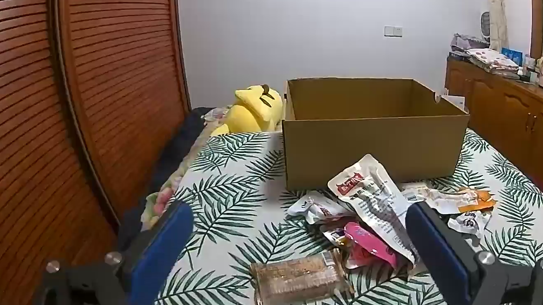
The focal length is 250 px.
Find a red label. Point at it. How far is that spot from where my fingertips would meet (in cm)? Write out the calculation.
Where the fingertips would meet: at (300, 196), depth ≈ 13.1 cm
Red label: at (343, 188), depth ≈ 31.2 cm
Ahead = object depth - fingertip depth = 31.2 - 13.1 = 18.1 cm
Right of the fingertips ≈ 5.4 cm
Down from the fingertips ≈ 3.9 cm
Straight-line distance = √(ahead² + right² + down²) = √(18.1² + 5.4² + 3.9²) = 19.3 cm
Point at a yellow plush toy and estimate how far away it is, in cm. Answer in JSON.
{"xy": [256, 110], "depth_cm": 106.0}
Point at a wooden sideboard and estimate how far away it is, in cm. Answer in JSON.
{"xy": [508, 118], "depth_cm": 131.5}
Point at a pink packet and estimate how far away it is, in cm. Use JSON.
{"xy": [361, 237], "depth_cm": 25.9}
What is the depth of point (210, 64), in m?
2.14
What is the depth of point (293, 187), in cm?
39.8
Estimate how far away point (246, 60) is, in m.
2.13
